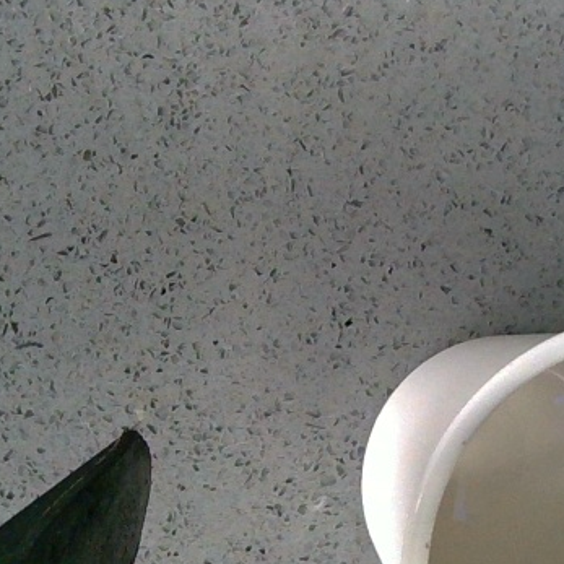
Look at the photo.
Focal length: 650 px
Own-frame vertical TCP shift toward the white mug: Down
the white mug left/right of gripper: Right
